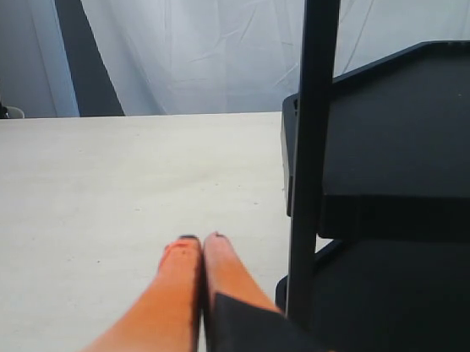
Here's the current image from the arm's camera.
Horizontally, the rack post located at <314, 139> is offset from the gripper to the right.
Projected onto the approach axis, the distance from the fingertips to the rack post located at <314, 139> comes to 0.078 m.
